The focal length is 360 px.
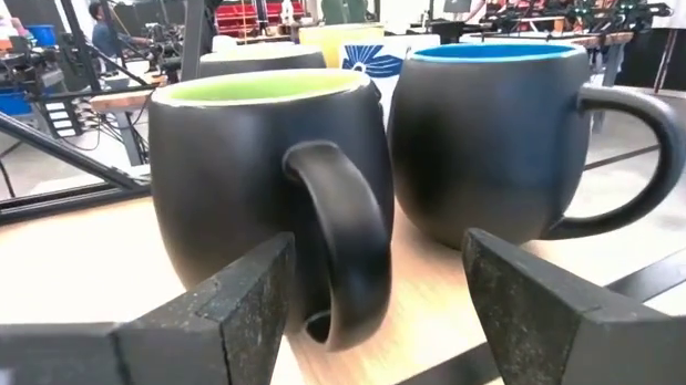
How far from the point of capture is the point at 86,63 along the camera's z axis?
1856 millimetres

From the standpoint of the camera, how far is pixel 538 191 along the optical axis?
0.528 feet

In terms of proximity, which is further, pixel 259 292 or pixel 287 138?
pixel 287 138

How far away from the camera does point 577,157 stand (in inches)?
6.53

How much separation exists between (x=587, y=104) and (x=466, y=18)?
3.981m

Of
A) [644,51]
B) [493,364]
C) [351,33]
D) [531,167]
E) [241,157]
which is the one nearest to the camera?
[241,157]

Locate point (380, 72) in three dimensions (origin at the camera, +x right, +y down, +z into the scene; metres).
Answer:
(0.029, -0.093, 0.277)

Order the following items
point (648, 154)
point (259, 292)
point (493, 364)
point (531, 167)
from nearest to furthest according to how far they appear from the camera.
point (259, 292) < point (493, 364) < point (531, 167) < point (648, 154)

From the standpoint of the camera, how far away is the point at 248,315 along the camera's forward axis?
68 millimetres

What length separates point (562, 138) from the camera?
0.513ft

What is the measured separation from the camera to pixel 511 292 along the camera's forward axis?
8.0 centimetres

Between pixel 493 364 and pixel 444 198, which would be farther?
pixel 444 198

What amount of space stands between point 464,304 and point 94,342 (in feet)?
0.512

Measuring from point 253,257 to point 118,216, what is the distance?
2.030 feet

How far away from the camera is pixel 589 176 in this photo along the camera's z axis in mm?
2501

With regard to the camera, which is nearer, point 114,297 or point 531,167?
point 531,167

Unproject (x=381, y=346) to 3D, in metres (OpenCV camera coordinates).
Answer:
(0.016, 0.063, 0.146)

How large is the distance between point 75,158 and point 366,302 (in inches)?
27.22

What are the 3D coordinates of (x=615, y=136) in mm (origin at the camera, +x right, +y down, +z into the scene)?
(2442, -501, 3183)

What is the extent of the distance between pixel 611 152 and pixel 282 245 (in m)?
3.540

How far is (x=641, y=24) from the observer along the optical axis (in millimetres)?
3096

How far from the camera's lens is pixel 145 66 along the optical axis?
2.452 metres
